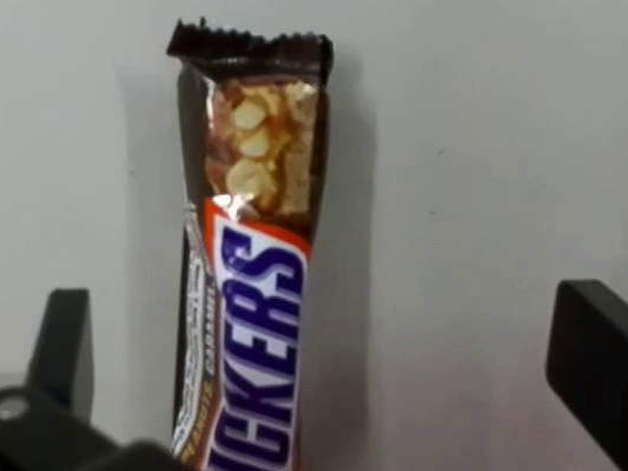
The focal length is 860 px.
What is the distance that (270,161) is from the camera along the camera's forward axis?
0.545 ft

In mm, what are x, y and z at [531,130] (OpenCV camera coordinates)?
(47, -23, 202)

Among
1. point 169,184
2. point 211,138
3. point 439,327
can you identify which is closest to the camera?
point 211,138

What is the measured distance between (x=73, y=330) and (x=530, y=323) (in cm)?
11.9

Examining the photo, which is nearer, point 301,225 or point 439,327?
point 301,225

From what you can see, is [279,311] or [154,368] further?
[154,368]

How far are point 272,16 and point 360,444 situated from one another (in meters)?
0.103

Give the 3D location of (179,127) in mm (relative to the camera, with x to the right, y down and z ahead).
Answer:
(-29, -24, 186)

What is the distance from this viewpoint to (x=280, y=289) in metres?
0.168

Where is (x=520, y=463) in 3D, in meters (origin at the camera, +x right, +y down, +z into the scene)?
(0.049, 0.056, 0.222)

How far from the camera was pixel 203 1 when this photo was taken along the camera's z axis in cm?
18.0

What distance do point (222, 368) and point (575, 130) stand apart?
0.315 ft

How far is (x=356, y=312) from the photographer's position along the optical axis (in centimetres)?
20.5

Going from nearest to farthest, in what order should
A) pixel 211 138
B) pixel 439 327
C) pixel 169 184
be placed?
pixel 211 138, pixel 169 184, pixel 439 327

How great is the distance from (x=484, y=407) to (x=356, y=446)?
0.032m

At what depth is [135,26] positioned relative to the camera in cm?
17.8

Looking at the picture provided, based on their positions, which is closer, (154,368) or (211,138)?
(211,138)

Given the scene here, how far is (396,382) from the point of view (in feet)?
0.692

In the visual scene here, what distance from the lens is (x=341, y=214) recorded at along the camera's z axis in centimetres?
19.8

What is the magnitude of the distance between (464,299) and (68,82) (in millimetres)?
103

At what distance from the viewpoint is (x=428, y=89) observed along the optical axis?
19.5 centimetres

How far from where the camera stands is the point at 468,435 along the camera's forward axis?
21.8 cm

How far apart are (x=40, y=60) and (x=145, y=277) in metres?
0.053
